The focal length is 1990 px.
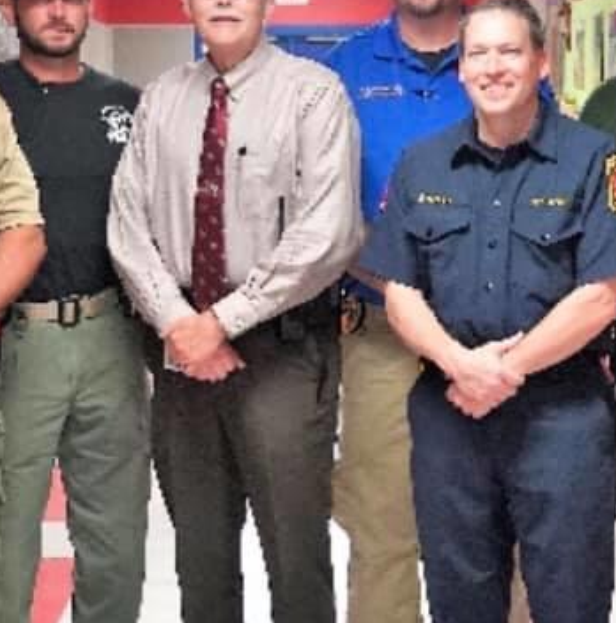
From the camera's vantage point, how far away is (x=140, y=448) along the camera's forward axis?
4041 mm

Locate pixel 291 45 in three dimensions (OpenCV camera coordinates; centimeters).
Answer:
(-19, -296, 2214)

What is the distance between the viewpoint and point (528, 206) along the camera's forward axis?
3517 millimetres

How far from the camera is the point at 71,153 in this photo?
394cm

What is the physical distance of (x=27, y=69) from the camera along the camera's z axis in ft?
13.1

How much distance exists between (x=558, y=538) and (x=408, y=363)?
0.59 meters

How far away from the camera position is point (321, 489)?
3.79 m

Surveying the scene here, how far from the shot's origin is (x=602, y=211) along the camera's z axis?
11.5 feet

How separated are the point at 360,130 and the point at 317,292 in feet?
1.27

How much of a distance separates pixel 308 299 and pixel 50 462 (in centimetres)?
65

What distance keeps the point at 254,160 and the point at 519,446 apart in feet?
2.41

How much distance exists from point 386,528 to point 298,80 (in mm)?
952

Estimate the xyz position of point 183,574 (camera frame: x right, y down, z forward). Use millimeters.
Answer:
(-244, 513, 3869)

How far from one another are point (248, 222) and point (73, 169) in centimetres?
42

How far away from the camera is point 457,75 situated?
3.99m

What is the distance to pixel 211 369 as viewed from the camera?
3701 millimetres

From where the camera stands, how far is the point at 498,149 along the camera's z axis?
359 centimetres

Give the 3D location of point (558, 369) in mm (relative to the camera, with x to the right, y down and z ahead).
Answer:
(447, 103, 3547)
